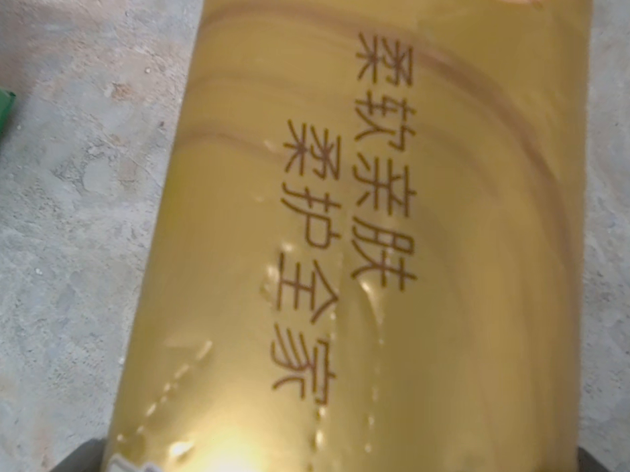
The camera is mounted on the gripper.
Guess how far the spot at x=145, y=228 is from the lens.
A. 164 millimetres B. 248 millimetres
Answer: A
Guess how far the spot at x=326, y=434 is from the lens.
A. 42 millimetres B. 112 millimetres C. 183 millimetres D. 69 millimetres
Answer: D
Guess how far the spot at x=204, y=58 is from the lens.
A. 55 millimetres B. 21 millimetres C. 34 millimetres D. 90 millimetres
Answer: D
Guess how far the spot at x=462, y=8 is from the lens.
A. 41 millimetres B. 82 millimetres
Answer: B
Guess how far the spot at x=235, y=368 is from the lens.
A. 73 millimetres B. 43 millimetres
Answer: A
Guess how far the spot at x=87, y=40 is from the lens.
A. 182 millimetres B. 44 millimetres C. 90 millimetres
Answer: A
